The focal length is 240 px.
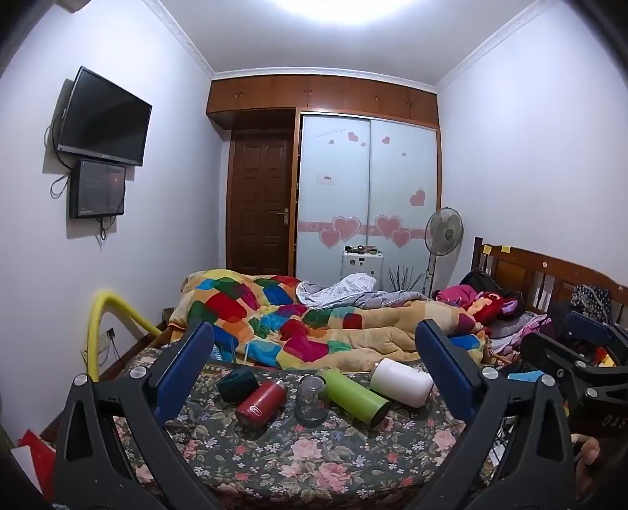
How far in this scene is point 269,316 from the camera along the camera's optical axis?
3.500 feet

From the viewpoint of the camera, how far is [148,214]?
1456mm

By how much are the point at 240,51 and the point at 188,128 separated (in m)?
0.927

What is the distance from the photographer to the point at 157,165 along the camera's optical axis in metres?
1.478

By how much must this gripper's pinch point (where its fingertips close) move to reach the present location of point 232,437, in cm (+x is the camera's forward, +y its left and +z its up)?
(21.3, 15.7, -32.0)

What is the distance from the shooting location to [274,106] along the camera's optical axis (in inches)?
84.50

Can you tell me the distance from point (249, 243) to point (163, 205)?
1.453m

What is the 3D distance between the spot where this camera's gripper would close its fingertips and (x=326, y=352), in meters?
0.756

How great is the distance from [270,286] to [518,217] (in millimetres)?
1618

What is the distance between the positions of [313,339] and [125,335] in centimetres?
128.1

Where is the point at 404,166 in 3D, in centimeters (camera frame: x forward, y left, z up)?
(227.1, -93.4, 89.0)

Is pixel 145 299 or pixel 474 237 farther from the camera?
pixel 474 237

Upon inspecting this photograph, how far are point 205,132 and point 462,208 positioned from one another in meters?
2.750

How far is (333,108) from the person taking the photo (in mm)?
2155

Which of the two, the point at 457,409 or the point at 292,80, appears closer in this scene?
the point at 457,409

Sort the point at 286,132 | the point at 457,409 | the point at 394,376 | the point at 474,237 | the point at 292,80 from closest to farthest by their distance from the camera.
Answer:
1. the point at 457,409
2. the point at 394,376
3. the point at 474,237
4. the point at 292,80
5. the point at 286,132

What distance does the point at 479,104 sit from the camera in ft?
4.501

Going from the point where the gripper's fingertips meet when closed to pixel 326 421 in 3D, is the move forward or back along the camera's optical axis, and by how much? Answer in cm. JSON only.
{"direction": "forward", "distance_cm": 27.4}

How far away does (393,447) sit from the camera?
0.325 meters

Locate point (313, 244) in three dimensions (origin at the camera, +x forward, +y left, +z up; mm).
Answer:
(2412, 17, 85)

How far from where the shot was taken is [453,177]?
6.624 feet

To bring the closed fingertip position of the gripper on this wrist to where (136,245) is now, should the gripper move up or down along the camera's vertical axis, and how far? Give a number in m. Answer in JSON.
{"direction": "up", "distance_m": 0.083}

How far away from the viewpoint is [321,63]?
193.2 centimetres

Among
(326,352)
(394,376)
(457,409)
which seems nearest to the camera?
(457,409)

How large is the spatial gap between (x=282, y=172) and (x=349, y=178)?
98.5 centimetres

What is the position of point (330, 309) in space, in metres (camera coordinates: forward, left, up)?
(1.081, -0.073, -0.258)
